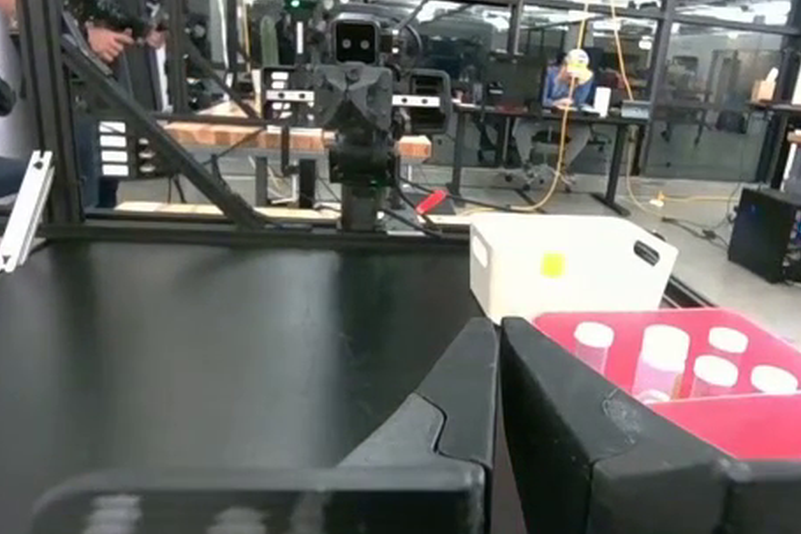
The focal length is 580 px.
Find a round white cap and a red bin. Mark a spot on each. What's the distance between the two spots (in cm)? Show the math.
Round white cap: at (770, 378), depth ≈ 37.5 cm
Red bin: at (759, 418), depth ≈ 34.8 cm
Offset in the image plane ≈ 2.8 cm
Depth offset = 37.5 − 34.8 = 2.7 cm
Total distance = √(offset in the image plane² + depth offset²) = √(2.8² + 2.7²) = 3.9 cm
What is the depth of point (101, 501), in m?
0.03
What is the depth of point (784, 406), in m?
0.35
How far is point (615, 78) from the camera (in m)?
4.64
